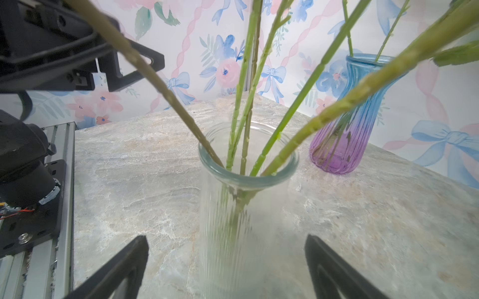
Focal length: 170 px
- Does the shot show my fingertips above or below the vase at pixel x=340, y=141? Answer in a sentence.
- In the shot, the fingertips are below the vase at pixel x=340, y=141.
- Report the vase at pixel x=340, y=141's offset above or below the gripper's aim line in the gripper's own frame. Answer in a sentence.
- It's 6.1cm down in the gripper's frame.
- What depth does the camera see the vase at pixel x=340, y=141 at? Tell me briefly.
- 36.1cm, roughly.
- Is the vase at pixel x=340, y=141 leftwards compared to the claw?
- Nope
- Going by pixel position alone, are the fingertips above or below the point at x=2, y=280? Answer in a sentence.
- The fingertips appear above the point at x=2, y=280 in the camera image.
